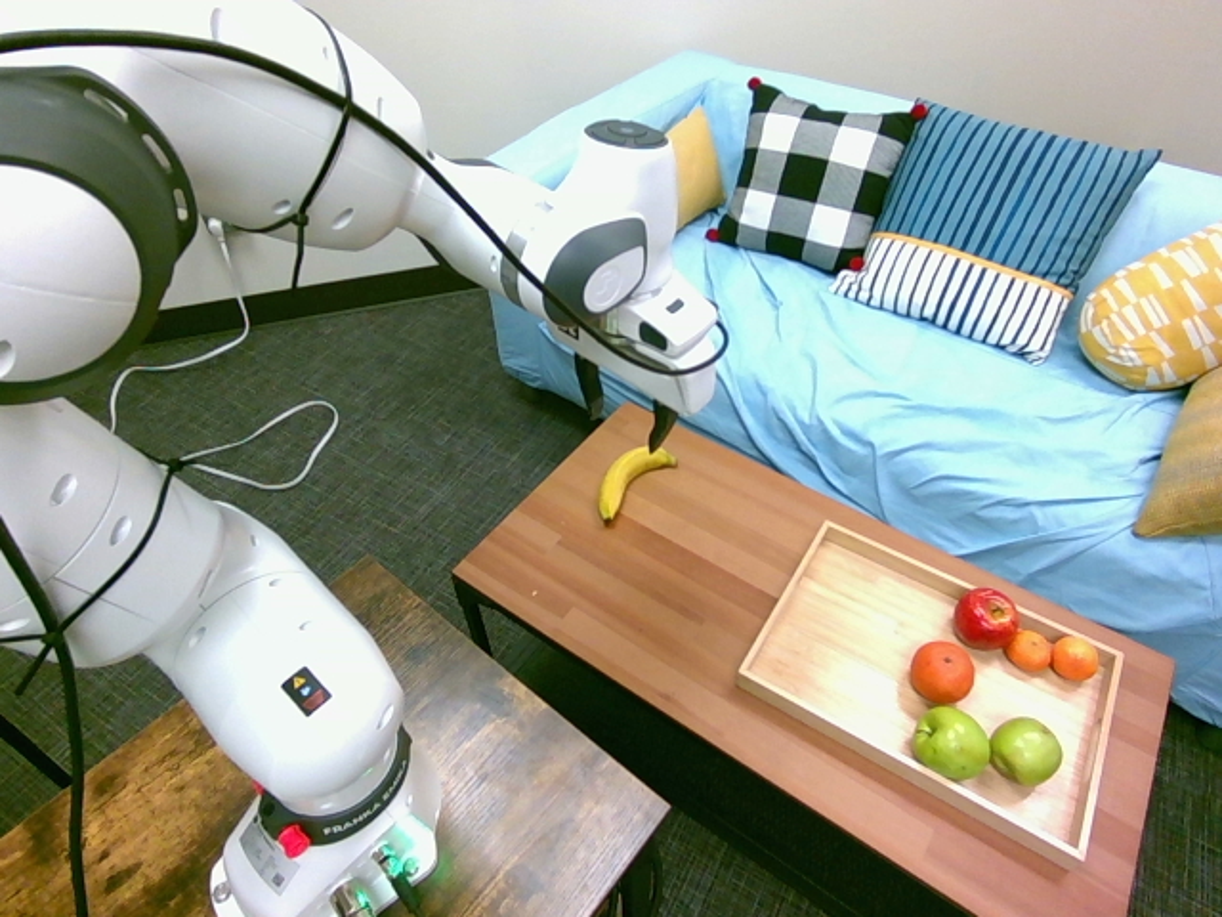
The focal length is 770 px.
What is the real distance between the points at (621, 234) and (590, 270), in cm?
4.2
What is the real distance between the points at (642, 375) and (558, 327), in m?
0.118
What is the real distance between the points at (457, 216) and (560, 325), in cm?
22.4
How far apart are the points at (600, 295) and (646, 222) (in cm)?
7.6
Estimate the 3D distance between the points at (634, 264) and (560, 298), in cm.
7.1
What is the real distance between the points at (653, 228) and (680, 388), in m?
0.166
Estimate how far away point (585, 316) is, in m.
0.625
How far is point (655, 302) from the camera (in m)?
0.715
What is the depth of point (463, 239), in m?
0.640
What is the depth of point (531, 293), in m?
0.623
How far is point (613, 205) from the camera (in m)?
0.612
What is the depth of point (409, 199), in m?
0.414
